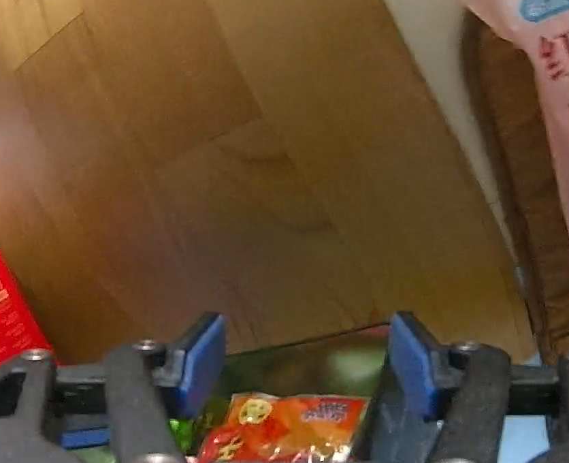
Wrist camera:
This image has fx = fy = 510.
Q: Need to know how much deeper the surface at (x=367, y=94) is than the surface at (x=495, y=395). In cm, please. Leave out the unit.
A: 18.6
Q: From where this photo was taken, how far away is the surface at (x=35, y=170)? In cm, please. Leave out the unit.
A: 36.8
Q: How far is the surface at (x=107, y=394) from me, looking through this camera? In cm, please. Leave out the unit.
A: 7.9
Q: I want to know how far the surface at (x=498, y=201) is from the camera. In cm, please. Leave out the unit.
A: 27.9
